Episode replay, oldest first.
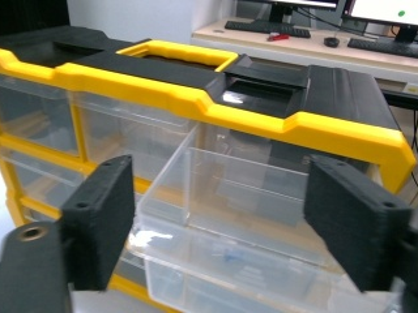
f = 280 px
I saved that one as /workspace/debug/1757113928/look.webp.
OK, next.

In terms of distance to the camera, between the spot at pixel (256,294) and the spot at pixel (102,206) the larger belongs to the spot at pixel (256,294).
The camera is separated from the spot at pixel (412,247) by 66 mm.
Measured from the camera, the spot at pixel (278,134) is 184 mm away.
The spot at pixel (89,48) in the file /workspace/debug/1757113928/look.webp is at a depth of 278 mm.
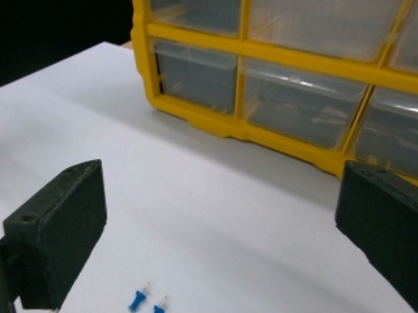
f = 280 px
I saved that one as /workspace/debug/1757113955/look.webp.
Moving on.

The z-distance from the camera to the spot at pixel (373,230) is 86 mm.
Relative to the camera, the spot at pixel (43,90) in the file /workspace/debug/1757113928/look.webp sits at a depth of 240 mm.
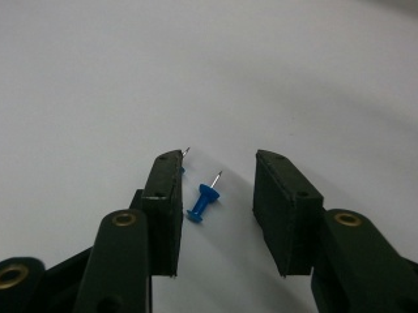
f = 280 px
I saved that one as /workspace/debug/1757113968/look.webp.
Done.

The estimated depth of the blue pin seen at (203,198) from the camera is 116 mm.
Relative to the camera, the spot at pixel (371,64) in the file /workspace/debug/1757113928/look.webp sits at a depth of 1167 mm.
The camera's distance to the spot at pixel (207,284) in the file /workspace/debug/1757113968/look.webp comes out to 101 mm.
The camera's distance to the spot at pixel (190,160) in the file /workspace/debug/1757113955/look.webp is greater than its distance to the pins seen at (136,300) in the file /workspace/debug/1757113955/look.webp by 117 mm.
